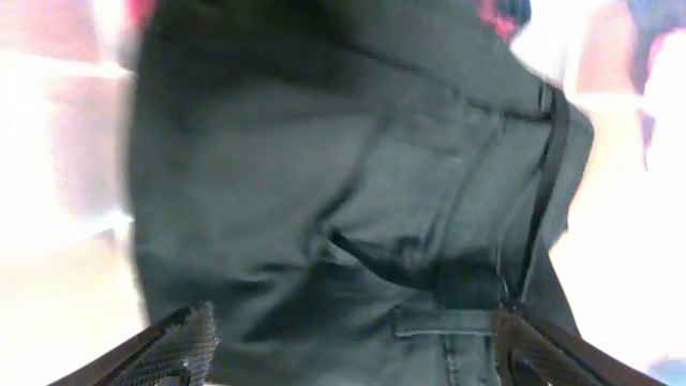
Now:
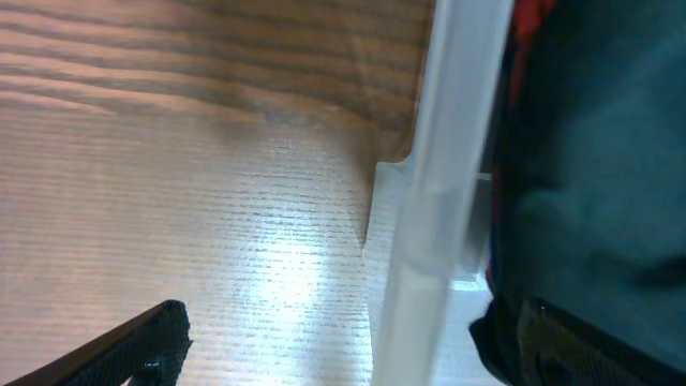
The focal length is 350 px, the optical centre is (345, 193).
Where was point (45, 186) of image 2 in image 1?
out of view
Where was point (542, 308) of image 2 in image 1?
on the gripper
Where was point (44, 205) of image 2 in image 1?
out of view
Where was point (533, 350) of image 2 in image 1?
on the gripper
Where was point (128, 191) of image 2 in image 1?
out of view
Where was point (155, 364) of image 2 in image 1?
on the gripper
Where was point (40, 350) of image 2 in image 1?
out of view
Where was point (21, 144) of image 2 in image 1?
out of view
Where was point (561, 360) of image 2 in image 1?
on the gripper
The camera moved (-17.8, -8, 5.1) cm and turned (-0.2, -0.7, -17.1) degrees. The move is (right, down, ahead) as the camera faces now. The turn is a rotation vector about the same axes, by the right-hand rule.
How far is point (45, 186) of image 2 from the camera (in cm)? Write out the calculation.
In image 1: out of view, so can't triangulate
Estimated depth ~ 18.2 cm
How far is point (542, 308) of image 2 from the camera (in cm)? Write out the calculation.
In image 1: it moves with the camera, so can't triangulate
Estimated depth ~ 8.5 cm
